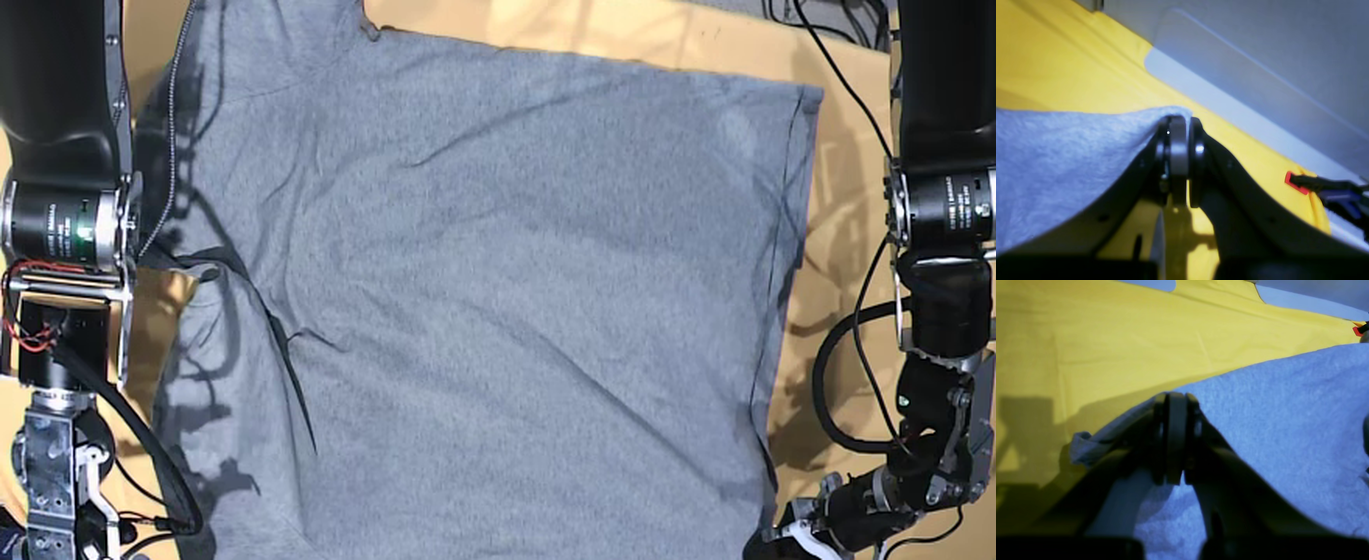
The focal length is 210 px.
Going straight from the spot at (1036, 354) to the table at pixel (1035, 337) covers 24 millimeters.
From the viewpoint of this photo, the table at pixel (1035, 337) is 249 millimeters away.
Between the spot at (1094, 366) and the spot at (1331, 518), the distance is 349 millimeters.
